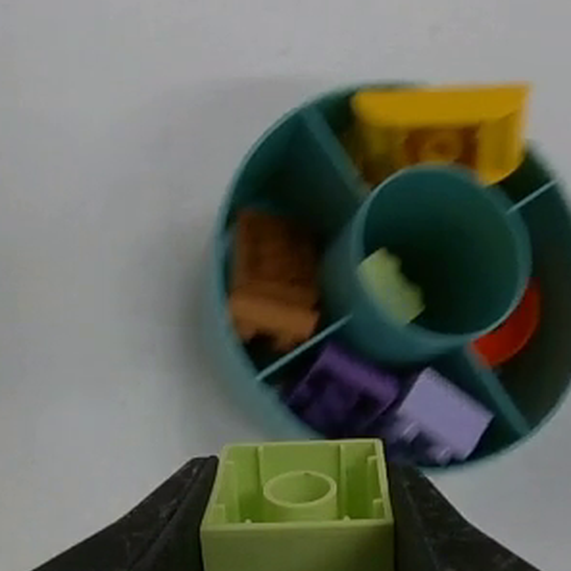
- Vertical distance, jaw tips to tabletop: 19.7 cm.
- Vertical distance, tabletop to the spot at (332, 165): 8.9 cm.
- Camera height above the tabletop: 34.4 cm.
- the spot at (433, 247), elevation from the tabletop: 7.3 cm.
